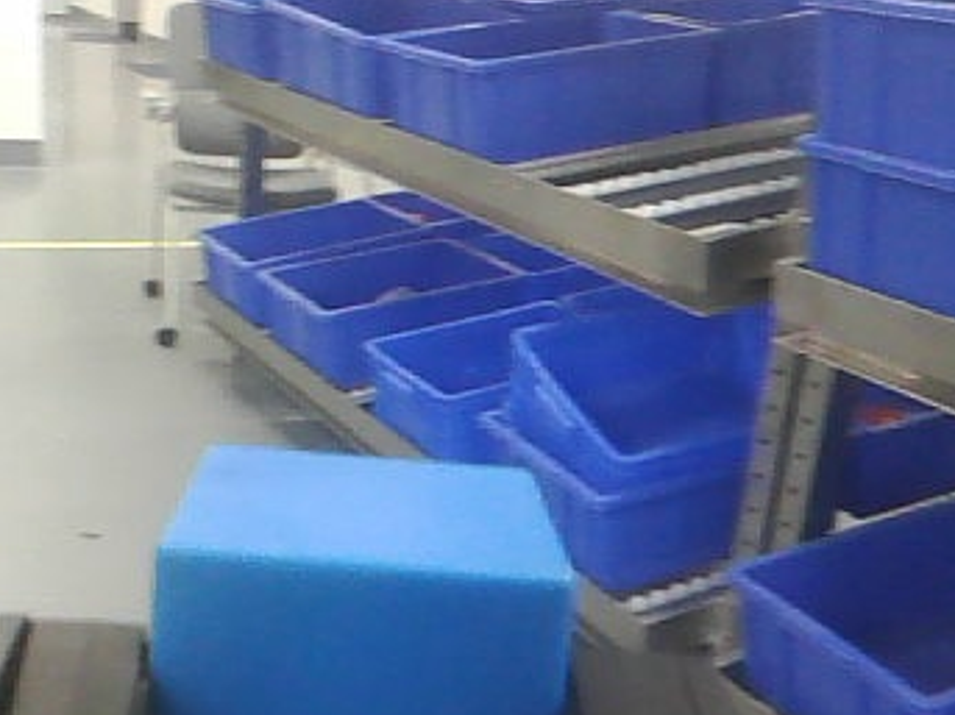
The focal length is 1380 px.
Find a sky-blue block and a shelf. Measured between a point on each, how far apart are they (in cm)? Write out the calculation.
Sky-blue block: pixel (354, 683), depth ≈ 10.6 cm
Shelf: pixel (633, 223), depth ≈ 177.4 cm
Offset across the image ≈ 49.1 cm
Depth offset = 177.4 − 10.6 = 166.8 cm
Distance = √(offset across the image² + depth offset²) = √(49.1² + 166.8²) = 173.9 cm
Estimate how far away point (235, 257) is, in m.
2.956
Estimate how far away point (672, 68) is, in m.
2.125
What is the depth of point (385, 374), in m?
2.367
